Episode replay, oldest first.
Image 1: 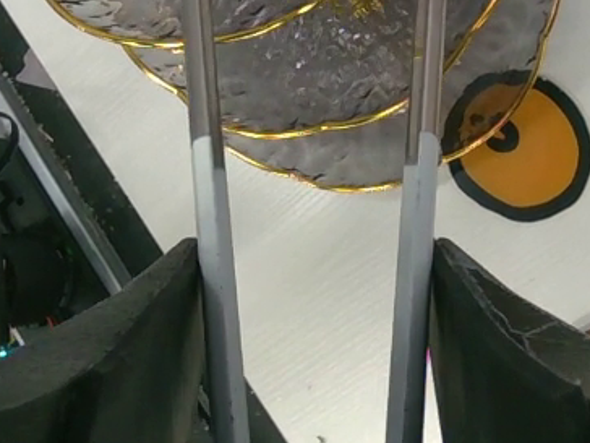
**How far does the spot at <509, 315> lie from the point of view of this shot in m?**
0.10 m

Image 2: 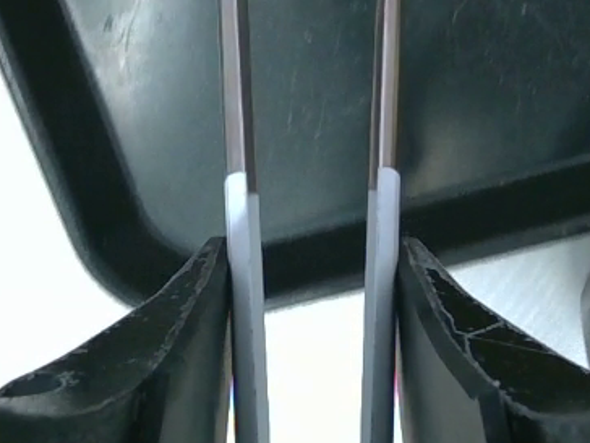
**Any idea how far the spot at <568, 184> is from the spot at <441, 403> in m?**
0.15 m

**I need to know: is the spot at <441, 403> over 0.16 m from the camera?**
no

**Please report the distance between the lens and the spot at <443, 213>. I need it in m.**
0.22 m

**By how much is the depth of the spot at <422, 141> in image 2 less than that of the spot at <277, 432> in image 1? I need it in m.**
0.24 m

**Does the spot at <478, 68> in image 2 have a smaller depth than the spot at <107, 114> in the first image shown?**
yes

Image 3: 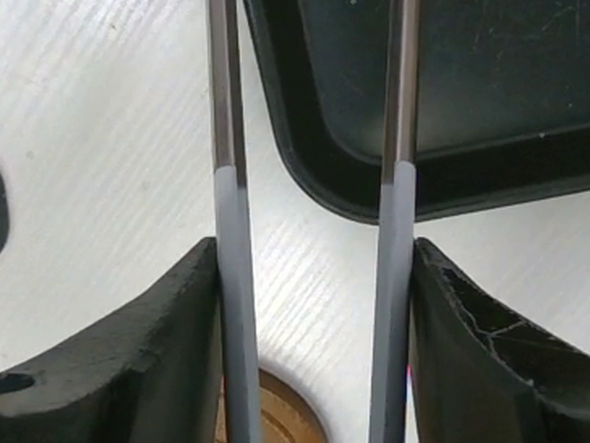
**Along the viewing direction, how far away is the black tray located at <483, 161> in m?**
0.25 m

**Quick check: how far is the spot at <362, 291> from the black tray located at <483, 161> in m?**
0.07 m

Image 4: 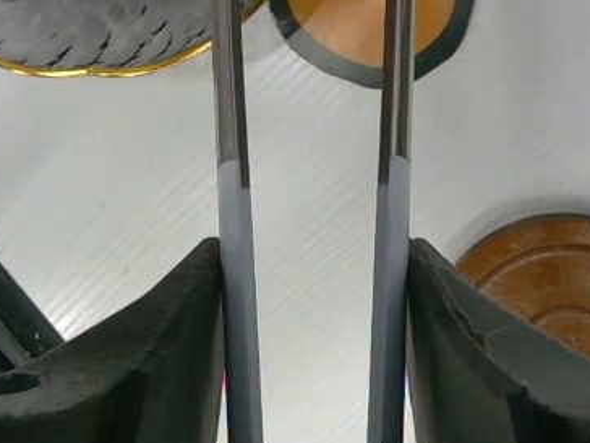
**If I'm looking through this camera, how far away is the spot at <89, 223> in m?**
0.34 m

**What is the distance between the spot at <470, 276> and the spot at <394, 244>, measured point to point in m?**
0.15 m

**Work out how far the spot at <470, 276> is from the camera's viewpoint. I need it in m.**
0.27 m

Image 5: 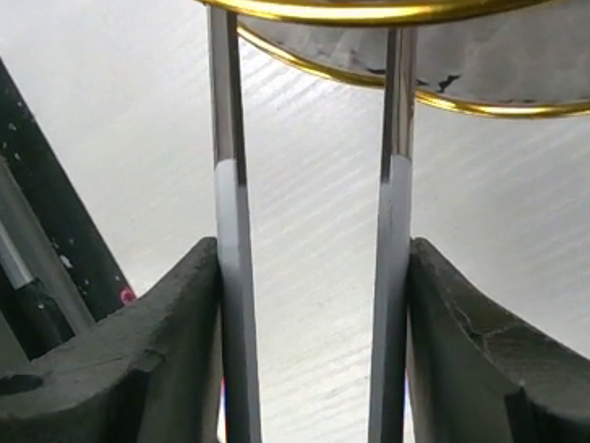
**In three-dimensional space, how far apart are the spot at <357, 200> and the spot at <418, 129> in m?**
0.03 m

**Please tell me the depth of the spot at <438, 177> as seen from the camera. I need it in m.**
0.22 m

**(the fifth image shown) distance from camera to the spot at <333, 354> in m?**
0.25 m

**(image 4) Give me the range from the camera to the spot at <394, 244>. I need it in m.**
0.13 m

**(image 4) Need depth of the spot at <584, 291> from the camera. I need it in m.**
0.26 m

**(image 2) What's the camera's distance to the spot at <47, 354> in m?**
0.26 m

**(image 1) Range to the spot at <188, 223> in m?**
0.47 m

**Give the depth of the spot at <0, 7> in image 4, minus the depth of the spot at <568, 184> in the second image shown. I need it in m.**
0.09 m

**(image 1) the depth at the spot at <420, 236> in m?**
0.13 m

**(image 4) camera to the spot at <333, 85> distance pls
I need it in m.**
0.29 m

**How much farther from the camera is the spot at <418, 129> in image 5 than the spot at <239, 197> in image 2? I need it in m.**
0.09 m

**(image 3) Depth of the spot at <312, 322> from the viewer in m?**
0.28 m

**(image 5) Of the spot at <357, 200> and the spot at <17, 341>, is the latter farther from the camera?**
yes

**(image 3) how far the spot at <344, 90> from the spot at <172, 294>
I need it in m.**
0.15 m

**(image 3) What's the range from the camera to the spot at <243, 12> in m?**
0.23 m

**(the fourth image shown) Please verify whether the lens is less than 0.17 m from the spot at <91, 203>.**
no

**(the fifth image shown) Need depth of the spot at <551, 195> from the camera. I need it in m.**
0.21 m

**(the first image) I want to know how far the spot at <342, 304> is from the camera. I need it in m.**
0.44 m

